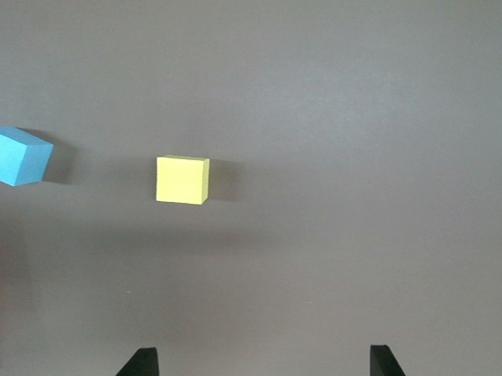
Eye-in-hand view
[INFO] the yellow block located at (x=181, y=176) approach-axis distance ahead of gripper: 33.5 centimetres.
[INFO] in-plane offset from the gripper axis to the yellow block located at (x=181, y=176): 13.0 centimetres to the left; 8.3 centimetres up.
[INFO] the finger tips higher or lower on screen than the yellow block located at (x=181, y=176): Lower.
